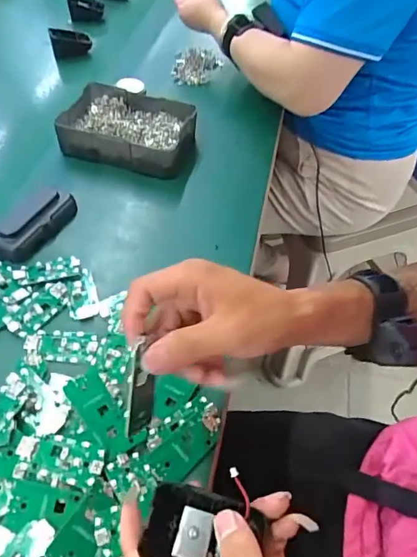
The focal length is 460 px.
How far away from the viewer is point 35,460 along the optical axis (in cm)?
35.2

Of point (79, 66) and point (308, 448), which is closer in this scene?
point (308, 448)

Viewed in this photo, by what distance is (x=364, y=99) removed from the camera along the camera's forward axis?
0.69 m

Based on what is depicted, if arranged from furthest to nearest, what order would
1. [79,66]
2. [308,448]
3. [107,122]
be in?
[79,66] → [107,122] → [308,448]

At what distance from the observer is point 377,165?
0.78 m

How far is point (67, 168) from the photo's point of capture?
605mm

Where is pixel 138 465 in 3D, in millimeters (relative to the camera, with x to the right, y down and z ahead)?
(-55, 146, 367)

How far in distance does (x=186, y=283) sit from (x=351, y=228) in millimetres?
645

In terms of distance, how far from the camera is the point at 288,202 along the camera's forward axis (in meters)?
0.81

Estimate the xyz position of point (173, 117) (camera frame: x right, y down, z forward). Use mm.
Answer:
(-49, -223, 638)

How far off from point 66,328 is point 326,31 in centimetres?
48.5

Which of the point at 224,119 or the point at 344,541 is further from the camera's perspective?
the point at 224,119

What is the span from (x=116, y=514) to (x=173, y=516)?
82 millimetres

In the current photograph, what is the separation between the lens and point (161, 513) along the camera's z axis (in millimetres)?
277

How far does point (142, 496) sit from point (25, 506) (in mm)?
84

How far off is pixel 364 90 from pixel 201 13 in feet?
0.93

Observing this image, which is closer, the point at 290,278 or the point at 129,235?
the point at 129,235

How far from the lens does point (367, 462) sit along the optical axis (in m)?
0.51

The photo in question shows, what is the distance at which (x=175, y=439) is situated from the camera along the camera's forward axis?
380 mm

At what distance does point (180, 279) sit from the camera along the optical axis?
303 mm

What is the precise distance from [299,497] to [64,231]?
1.276ft

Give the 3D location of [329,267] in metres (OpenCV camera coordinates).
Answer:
(0.246, -0.023, 0.936)

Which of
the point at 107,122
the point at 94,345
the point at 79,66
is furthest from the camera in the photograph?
the point at 79,66
